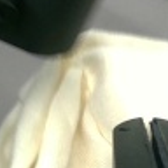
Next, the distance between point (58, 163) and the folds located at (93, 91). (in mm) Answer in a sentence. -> The 3D distance between point (58, 163) and the folds located at (93, 91) comes to 23 millimetres.
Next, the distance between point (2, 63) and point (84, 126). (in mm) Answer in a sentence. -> The 3D distance between point (2, 63) and point (84, 126) comes to 102 millimetres.
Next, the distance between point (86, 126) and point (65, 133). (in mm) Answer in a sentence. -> The 3D distance between point (86, 126) and point (65, 133) comes to 7 millimetres.
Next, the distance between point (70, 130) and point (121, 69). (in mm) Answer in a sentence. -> The 3D distance between point (70, 130) and point (121, 69) comes to 23 millimetres.
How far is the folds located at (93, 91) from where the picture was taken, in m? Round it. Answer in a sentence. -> In this image, the depth of the folds located at (93, 91) is roughly 0.11 metres.
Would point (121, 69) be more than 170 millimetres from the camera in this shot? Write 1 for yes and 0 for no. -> 0
